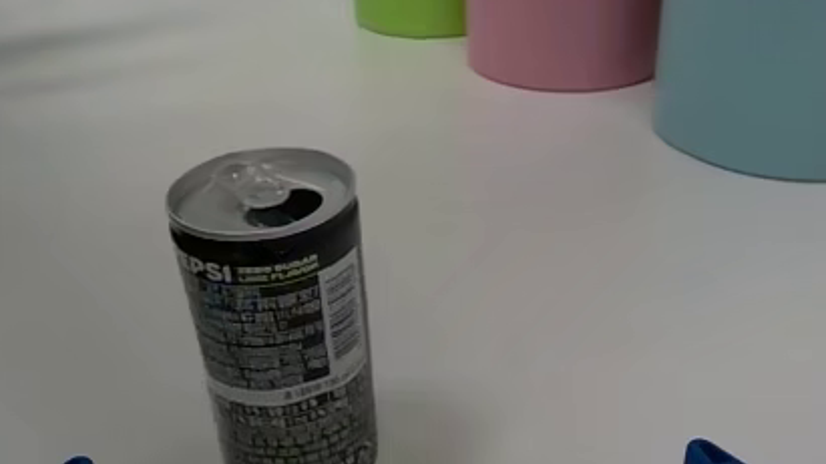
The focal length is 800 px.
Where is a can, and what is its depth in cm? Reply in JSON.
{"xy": [272, 272], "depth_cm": 20.2}
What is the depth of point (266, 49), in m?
0.674
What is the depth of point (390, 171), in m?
0.457
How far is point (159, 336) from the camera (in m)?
0.332
